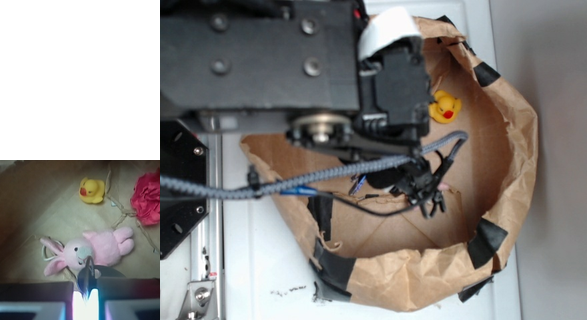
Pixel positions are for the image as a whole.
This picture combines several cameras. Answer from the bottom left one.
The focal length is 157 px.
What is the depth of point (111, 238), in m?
0.171
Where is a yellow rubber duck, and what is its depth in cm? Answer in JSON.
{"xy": [92, 191], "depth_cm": 18.0}
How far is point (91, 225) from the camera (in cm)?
20.1
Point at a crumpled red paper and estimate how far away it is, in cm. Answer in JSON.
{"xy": [156, 200], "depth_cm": 16.4}
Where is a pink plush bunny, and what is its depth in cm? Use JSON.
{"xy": [96, 250], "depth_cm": 16.8}
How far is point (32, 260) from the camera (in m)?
0.201
